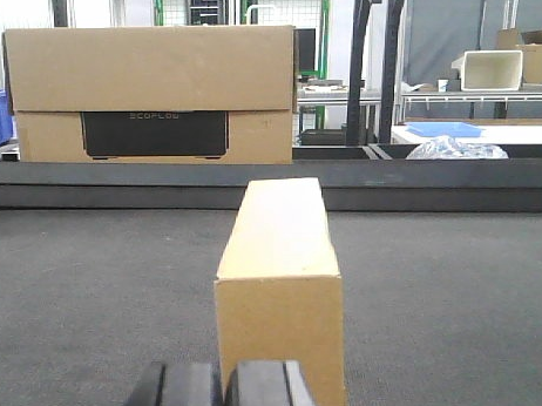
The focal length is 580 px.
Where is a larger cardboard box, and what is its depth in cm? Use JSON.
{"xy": [150, 95], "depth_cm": 93.2}
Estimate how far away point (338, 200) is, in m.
0.931
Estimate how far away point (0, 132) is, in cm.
182.7
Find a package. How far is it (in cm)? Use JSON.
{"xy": [280, 279], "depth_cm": 19.1}
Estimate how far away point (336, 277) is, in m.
0.193
